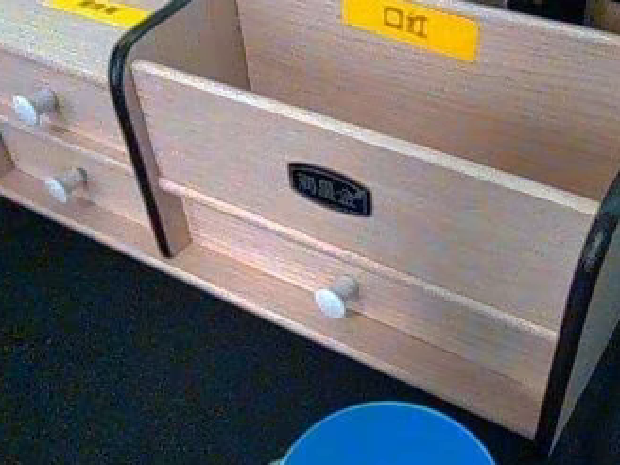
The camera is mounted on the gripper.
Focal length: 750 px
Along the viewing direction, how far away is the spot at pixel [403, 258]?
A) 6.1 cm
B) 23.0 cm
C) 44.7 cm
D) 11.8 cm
B
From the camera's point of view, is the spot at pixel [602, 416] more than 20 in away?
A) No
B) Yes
A
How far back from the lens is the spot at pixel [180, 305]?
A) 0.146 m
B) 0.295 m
B
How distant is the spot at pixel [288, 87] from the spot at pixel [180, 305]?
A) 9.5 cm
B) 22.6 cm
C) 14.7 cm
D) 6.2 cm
A
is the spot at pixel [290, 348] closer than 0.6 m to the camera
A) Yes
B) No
A
